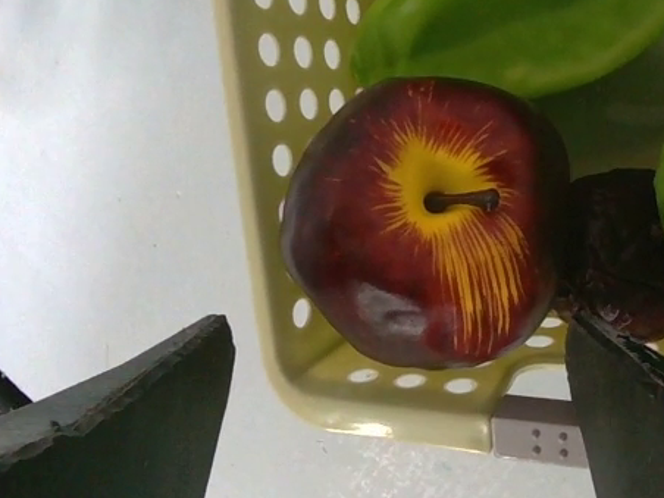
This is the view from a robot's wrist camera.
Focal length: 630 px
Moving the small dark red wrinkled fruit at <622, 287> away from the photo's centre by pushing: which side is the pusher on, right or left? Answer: Left.
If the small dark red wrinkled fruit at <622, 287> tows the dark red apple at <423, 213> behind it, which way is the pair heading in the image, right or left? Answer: Right.
